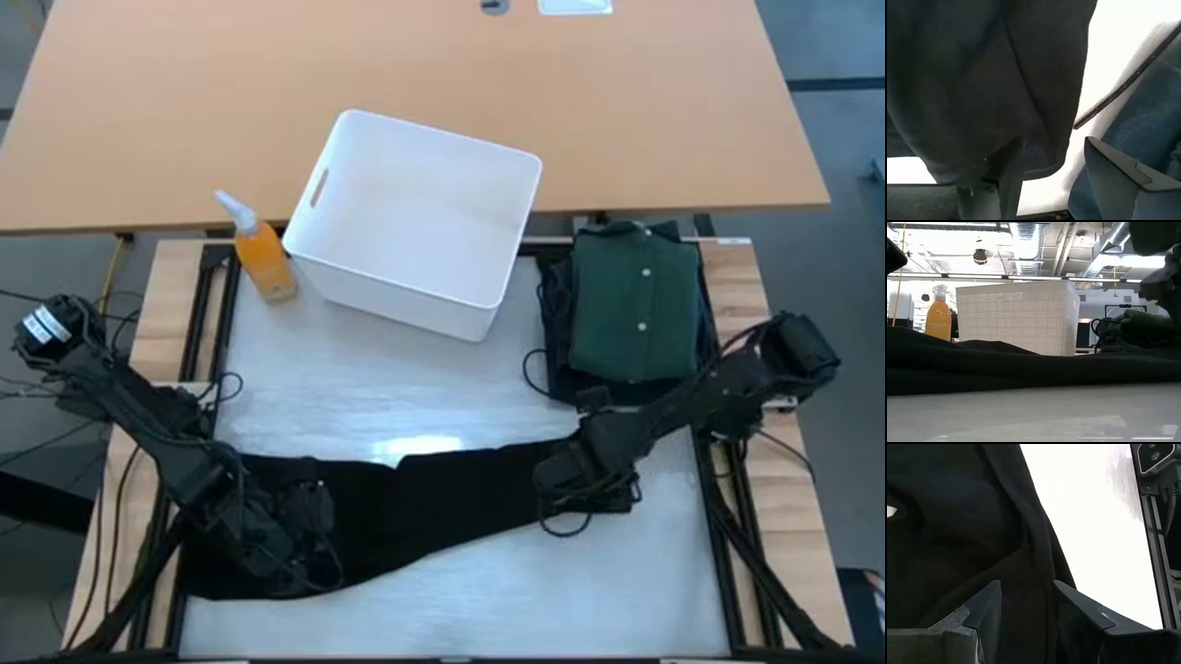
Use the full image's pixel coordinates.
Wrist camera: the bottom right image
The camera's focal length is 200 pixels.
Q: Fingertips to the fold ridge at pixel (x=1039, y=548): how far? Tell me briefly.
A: Straight-line range from the fingertips to the fold ridge at pixel (x=1039, y=548): 9.0 cm.
